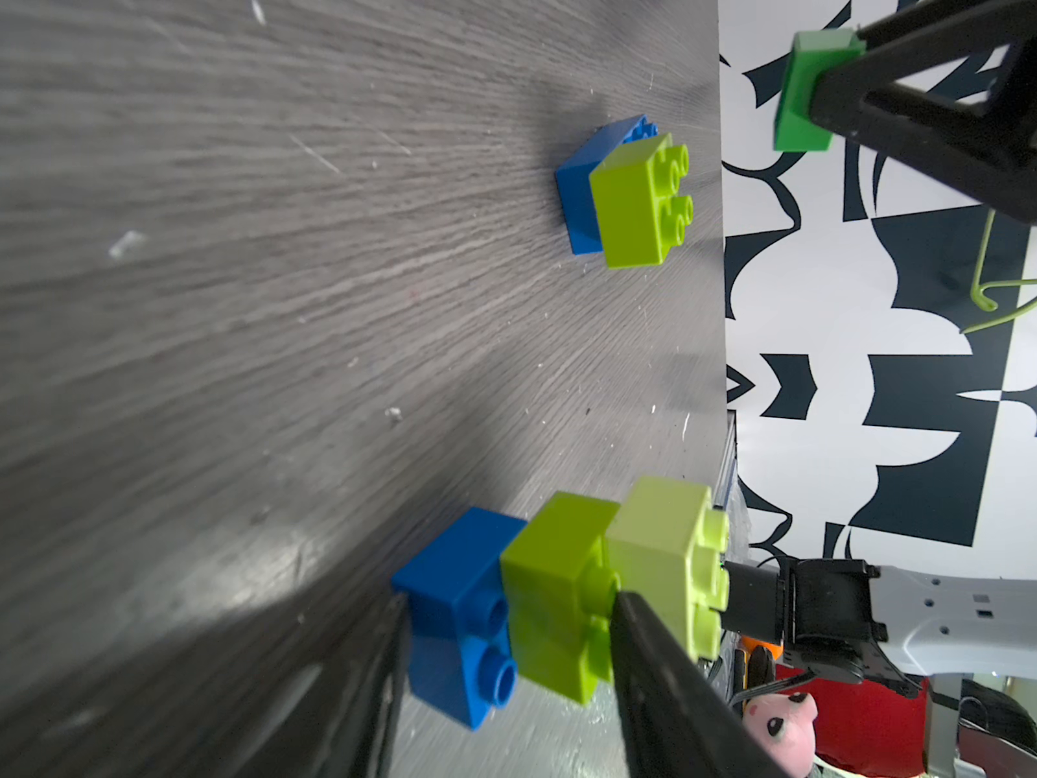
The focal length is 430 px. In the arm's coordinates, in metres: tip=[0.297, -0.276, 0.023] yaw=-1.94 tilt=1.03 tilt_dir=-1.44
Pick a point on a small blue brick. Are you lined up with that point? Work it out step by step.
Small blue brick: pixel (463, 668)
Spot straight below the gripper: (494, 622)
Error right in the image ≈ -0.014 m
Error up in the image ≈ -0.001 m
Image right, in the arm's axes = (cos(yaw), sin(yaw)) = (cos(-1.94), sin(-1.94)) = (-0.361, -0.933)
Image up, in the arm's axes = (-sin(yaw), cos(yaw)) = (0.933, -0.361)
Move = error right × image right + error up × image up = -0.014 × (-0.361, -0.933) + (-0.001) × (0.933, -0.361) = (0.004, 0.013) m
Goal = tip + move = (0.297, -0.276) + (0.004, 0.013) = (0.301, -0.263) m
Distance to move = √(0.004² + 0.013²) = 0.014 m
Lined up (within 0.02 m)? 0.014 < 0.02, so yes
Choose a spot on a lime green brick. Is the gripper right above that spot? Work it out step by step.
Lime green brick: pixel (644, 214)
Spot straight below the gripper: (494, 622)
Error right in the image ≈ 0.056 m
Error up in the image ≈ 0.094 m
Image right, in the arm's axes = (cos(yaw), sin(yaw)) = (cos(-1.94), sin(-1.94)) = (-0.361, -0.933)
Image up, in the arm's axes = (-sin(yaw), cos(yaw)) = (0.933, -0.361)
Move = error right × image right + error up × image up = 0.056 × (-0.361, -0.933) + 0.094 × (0.933, -0.361) = (0.067, -0.086) m
Goal = tip + move = (0.297, -0.276) + (0.067, -0.086) = (0.364, -0.362) m
Distance to move = √(0.067² + (-0.086)²) = 0.109 m
Lined up (within 0.02 m)? 0.109 ≥ 0.02, so no
